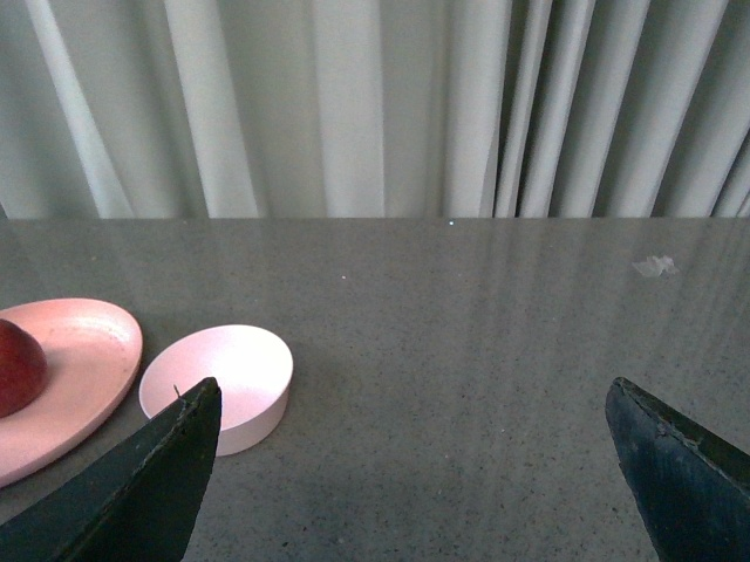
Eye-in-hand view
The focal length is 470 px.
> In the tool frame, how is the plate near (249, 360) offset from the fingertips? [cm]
12.5 left, 20.4 down, 26.2 forward
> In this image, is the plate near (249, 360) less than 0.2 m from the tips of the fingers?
No.
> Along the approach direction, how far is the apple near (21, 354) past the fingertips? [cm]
23.5
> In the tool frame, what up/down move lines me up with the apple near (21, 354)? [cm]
17.7 down
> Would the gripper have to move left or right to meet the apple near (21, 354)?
left
